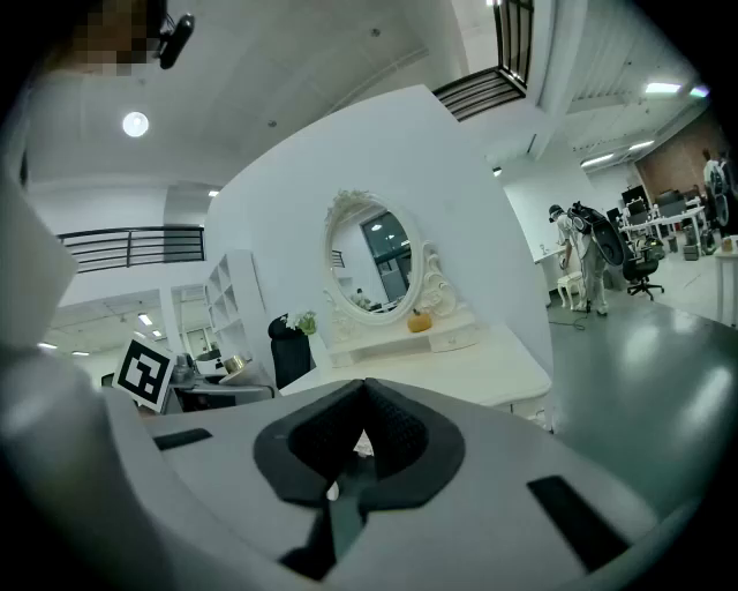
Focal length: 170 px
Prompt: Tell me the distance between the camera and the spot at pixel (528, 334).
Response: Maybe 55.7 cm.

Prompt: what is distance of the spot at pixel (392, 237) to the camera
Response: Estimated at 79.8 cm.

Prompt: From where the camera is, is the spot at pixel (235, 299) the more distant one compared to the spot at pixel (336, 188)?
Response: yes

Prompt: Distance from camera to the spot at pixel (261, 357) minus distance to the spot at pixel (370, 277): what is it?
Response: It's 42.0 cm farther away.

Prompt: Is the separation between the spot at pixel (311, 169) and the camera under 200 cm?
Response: yes

